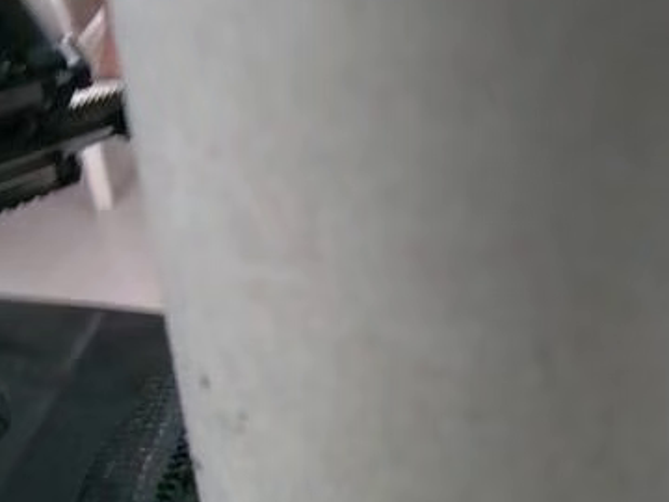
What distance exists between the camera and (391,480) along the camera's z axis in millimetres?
55

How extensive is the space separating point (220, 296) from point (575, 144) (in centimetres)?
2.7

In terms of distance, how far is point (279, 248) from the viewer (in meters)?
0.050

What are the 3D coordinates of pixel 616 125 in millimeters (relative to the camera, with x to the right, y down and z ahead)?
(15, -7, 41)

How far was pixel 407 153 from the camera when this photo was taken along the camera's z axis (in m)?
0.044

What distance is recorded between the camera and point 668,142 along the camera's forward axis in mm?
41

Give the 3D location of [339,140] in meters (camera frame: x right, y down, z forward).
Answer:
(0.000, -0.006, 0.045)

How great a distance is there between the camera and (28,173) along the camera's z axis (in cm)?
21.0

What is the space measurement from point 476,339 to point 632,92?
0.018 m

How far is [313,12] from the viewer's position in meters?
0.042

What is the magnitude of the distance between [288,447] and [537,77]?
3.2 centimetres

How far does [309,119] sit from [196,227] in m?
0.013

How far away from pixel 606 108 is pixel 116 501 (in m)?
0.049

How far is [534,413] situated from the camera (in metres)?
0.050

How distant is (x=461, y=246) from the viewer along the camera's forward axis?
4.5 cm

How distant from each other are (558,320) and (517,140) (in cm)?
1.2

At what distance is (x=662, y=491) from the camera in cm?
5.4

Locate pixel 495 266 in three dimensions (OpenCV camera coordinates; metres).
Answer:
(0.010, 0.001, 0.045)
